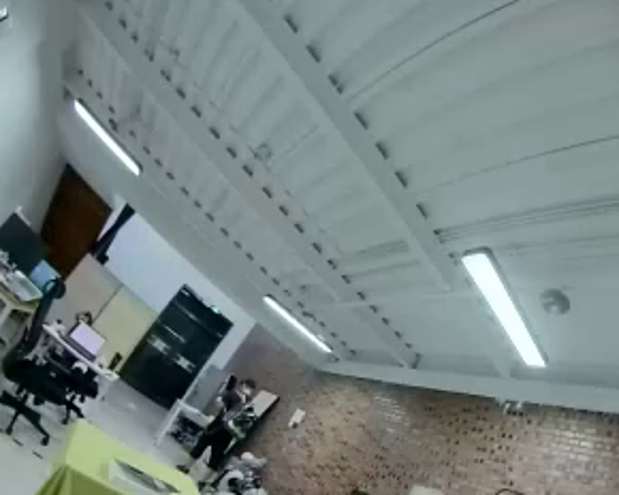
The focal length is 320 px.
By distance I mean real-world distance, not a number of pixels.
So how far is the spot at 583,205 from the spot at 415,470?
292.5 cm
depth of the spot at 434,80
170.4 cm
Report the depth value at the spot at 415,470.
264.7 cm
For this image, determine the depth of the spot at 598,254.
151.4 cm
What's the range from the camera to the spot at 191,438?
618.5 cm
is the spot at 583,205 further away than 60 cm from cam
yes
